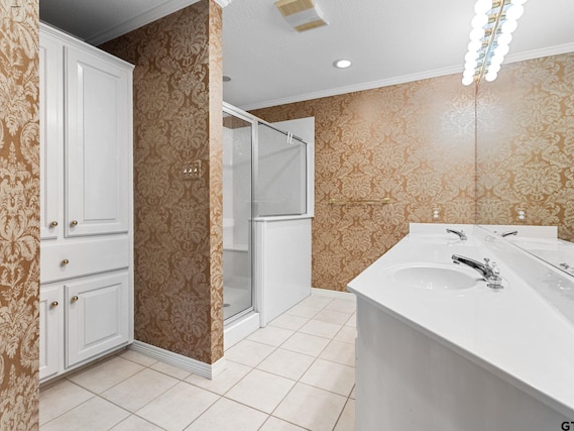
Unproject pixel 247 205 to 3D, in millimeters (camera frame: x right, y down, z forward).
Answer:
(-348, -88, 2533)

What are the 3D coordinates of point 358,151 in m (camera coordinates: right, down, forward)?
(0.78, -0.69, 3.11)

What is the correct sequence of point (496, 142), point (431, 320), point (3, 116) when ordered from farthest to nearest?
point (496, 142) > point (3, 116) > point (431, 320)

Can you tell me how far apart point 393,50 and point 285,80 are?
107 centimetres

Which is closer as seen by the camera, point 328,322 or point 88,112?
point 88,112

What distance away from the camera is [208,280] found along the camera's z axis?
1740 mm

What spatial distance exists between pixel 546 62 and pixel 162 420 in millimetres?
2207

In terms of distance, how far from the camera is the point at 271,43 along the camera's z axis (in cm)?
229

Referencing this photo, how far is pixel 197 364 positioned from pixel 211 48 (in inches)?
75.7

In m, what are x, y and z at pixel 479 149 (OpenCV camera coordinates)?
(1.58, -0.54, 2.34)

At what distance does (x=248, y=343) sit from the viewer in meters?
2.20

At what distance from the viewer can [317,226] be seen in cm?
337

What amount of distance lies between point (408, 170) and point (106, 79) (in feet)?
8.58

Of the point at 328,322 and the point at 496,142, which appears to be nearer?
the point at 496,142

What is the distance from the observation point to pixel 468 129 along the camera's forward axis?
2.63 m

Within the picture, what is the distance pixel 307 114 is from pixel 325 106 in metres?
0.24

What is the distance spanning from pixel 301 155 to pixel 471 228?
185 cm

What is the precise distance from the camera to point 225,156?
94.7 inches

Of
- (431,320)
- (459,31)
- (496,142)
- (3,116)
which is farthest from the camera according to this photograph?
(459,31)

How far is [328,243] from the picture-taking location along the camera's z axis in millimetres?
3314

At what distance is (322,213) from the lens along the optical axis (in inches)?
131

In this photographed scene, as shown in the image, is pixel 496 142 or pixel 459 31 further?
pixel 459 31

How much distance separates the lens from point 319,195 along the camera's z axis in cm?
334
